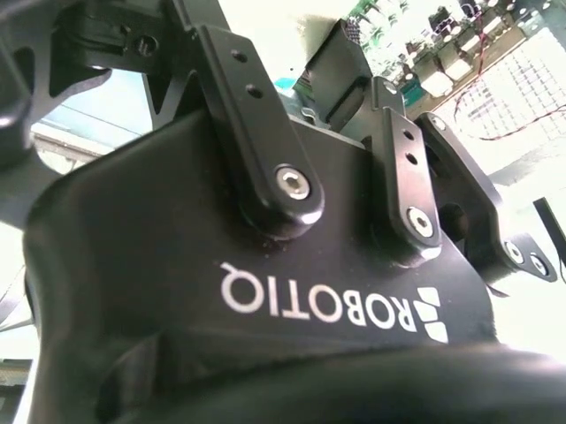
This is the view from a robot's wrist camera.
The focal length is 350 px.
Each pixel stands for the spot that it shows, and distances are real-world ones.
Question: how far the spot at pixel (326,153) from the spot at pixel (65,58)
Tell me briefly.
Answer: Estimated: 8.6 cm.

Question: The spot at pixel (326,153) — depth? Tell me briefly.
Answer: Looks like 9.8 cm.

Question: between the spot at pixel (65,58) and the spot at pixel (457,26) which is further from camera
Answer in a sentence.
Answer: That would be the spot at pixel (457,26).

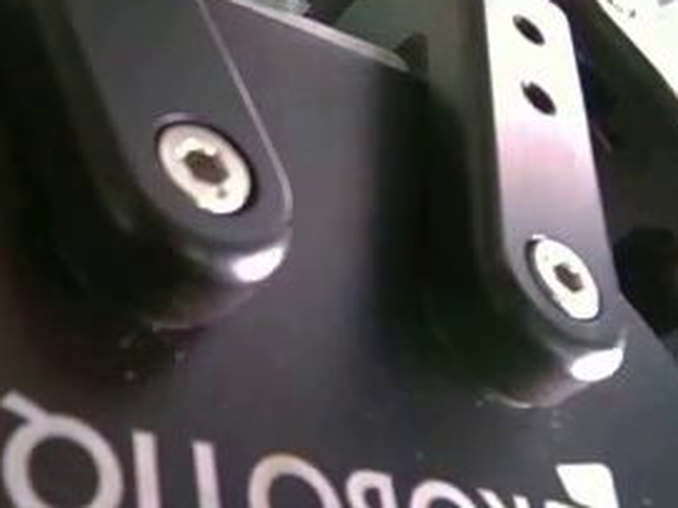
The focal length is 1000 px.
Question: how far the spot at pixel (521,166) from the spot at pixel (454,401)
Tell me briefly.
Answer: Estimated: 2.5 cm.

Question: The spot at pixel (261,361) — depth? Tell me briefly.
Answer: Looks like 7.7 cm.

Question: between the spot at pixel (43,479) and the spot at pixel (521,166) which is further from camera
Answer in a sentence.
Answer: That would be the spot at pixel (521,166).

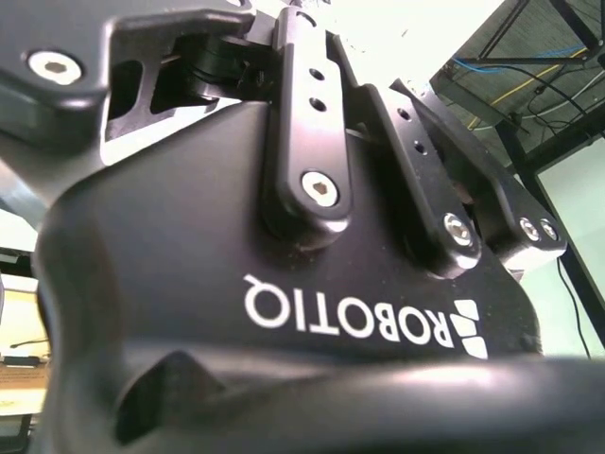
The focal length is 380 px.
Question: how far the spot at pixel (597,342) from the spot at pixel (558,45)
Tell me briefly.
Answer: Estimated: 90.8 cm.

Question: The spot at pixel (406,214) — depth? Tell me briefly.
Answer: Looks like 9.2 cm.

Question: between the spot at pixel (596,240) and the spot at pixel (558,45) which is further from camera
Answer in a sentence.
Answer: That would be the spot at pixel (596,240).

